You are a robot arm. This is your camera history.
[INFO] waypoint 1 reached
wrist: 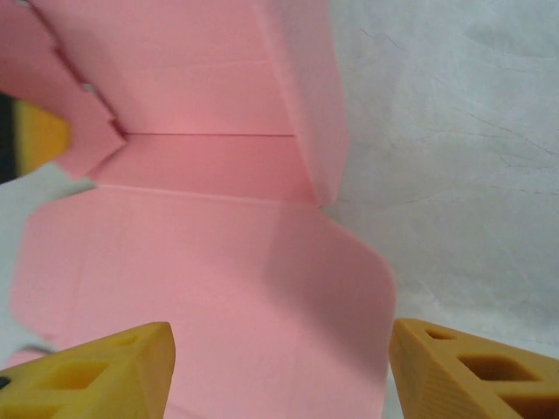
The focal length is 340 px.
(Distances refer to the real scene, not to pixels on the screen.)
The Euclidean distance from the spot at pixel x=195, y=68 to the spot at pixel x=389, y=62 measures 0.118 meters.
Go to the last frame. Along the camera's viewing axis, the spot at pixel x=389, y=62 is 0.204 meters out.
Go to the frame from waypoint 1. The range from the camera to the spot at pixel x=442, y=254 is 0.180 meters.
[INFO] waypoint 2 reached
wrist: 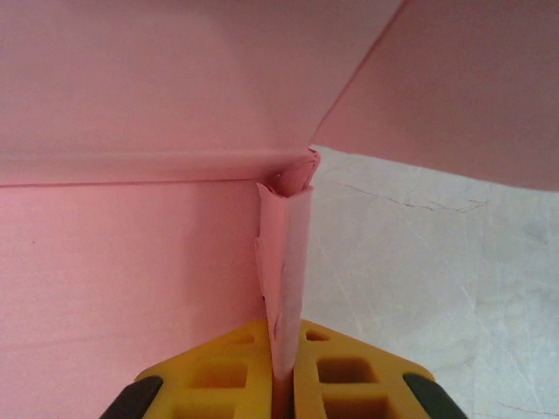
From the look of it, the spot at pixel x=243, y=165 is 0.100 meters from the camera.
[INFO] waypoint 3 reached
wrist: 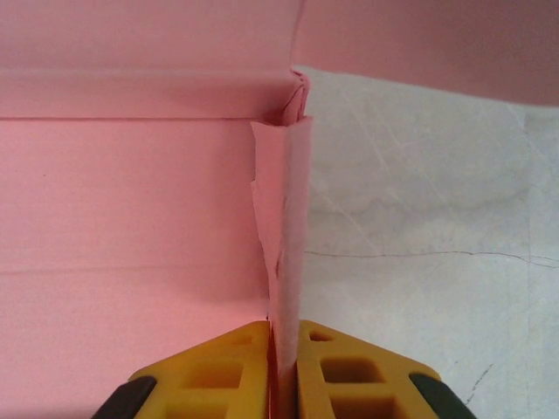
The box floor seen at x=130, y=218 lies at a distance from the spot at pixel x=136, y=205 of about 0.004 meters.
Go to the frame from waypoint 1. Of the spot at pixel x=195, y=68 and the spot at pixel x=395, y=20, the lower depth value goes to the spot at pixel x=195, y=68.
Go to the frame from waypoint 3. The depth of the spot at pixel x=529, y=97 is 0.102 meters.
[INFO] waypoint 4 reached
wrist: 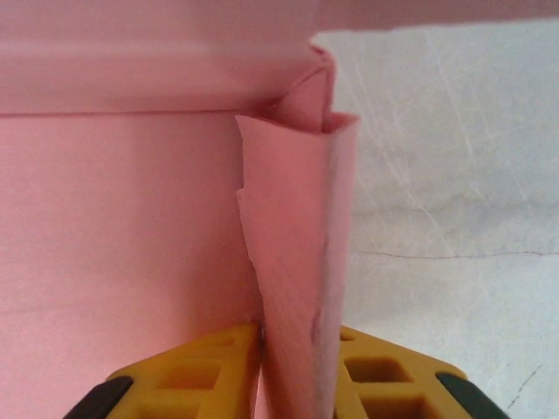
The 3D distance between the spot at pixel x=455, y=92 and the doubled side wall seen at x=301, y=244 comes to 0.057 meters.
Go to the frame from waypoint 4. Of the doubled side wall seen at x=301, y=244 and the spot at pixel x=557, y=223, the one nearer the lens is the doubled side wall seen at x=301, y=244.
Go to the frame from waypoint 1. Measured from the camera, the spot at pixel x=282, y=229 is 0.184 meters away.
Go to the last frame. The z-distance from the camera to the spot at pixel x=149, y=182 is 0.074 meters.
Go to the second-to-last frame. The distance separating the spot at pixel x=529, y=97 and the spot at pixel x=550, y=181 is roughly 0.029 meters.
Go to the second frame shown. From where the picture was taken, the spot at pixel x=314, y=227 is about 0.104 meters away.
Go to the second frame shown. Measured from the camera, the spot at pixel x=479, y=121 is 0.111 meters away.
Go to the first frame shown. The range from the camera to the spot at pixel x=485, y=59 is 0.196 meters.
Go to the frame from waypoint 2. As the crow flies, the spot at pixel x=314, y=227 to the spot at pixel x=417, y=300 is 0.048 meters.
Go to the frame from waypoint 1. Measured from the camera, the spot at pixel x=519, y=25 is 0.196 meters away.
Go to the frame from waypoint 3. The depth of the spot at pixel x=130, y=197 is 0.094 meters.
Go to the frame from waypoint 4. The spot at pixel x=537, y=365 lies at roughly 0.124 meters from the camera.
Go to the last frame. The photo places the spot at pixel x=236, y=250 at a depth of 0.084 meters.
